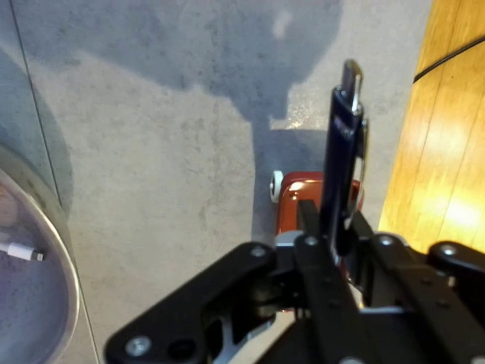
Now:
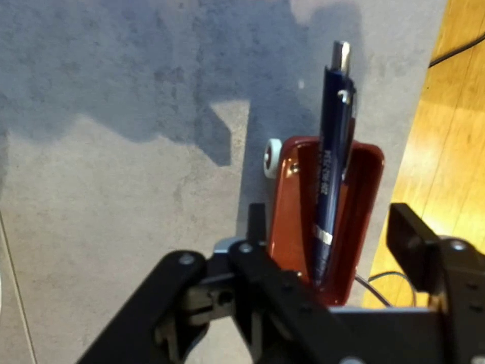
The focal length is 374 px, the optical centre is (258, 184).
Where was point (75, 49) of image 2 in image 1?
[121, 110]
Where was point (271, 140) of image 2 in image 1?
[275, 172]
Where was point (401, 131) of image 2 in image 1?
[388, 158]
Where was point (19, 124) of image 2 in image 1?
[80, 166]
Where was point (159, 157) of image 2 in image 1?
[186, 186]
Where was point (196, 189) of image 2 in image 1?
[217, 210]
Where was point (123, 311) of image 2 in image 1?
on the gripper
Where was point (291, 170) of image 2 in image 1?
[291, 197]
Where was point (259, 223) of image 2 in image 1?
on the gripper
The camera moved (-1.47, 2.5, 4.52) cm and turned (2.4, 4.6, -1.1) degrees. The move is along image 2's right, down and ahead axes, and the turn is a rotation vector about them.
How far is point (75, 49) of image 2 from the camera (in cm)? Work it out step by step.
Same point in image 1: (121, 110)
Lens distortion: small
Without the rotation = (121, 110) rotated by (-2.4, -4.6, 1.1) degrees = (88, 121)
Disparity in y = 121 - 49 = 72 px
Pixels from centre = 121 - 184 = -63 px
Depth = (focal length × move down - pixels from centre × move ahead) / disparity = (374 × 2.5 - (-63) × 4.52) / 72 = (935 - (-284.76)) / 72 = 1219.76 / 72 = 16.9 cm
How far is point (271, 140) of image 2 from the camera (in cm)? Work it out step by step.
Same point in image 1: (275, 172)
Lens distortion: small
Without the rotation = (275, 172) rotated by (-2.4, -4.6, 1.1) degrees = (245, 188)
Disparity in y = 188 - 140 = 48 px
Pixels from centre = 188 - 184 = 4 px
Depth = (focal length × move down - pixels from centre × move ahead) / disparity = (374 × 2.5 - 4 × 4.52) / 48 = (935 - 18.08) / 48 = 916.92 / 48 = 19.1 cm
